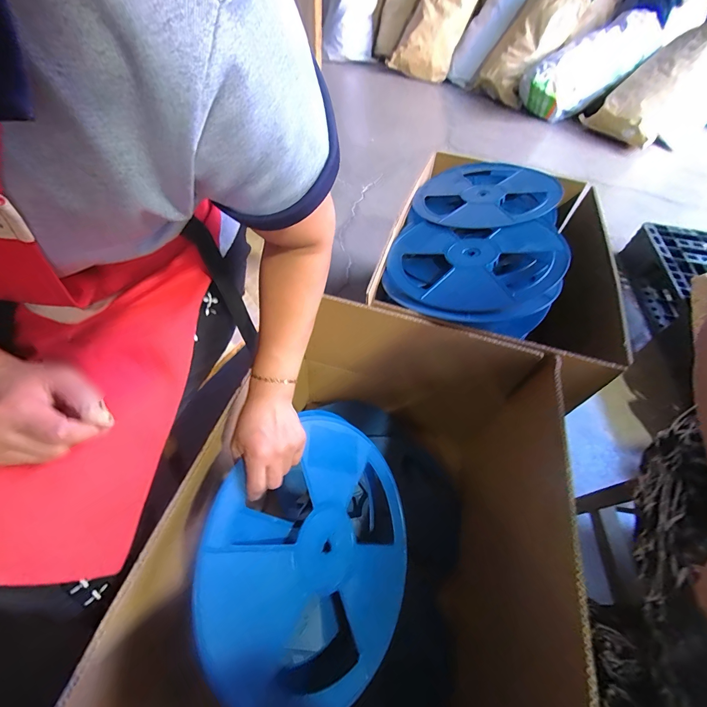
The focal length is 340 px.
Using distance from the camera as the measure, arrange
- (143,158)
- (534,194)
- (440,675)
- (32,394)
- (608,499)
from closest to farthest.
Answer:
1. (143,158)
2. (32,394)
3. (440,675)
4. (608,499)
5. (534,194)

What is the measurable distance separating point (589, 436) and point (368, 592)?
80.1cm

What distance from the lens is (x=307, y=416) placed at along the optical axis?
1.562 feet

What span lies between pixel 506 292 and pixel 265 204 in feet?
1.56

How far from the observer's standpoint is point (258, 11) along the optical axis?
15.1 cm

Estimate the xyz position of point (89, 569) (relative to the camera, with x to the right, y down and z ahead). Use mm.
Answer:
(-223, 182, 288)

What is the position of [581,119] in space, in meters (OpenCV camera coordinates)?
(1.412, -1.450, 2.108)

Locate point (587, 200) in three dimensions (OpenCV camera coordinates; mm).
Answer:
(621, -405, 902)

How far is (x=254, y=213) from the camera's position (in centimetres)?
23.6

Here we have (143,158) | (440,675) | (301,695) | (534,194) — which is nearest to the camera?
(143,158)

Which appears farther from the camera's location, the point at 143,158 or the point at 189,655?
the point at 189,655

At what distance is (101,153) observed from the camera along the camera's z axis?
0.16 m

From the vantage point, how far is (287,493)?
701mm

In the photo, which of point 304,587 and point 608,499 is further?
point 608,499

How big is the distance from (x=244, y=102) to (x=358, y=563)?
1.650ft

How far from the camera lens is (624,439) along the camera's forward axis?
3.088 feet

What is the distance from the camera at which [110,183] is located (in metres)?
0.17

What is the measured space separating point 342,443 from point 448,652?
0.41 m

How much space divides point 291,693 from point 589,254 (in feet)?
3.10

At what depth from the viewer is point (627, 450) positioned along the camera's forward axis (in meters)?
0.91

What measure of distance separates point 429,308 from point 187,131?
1.609 feet

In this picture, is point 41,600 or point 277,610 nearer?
point 41,600

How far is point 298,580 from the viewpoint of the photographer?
0.39 metres
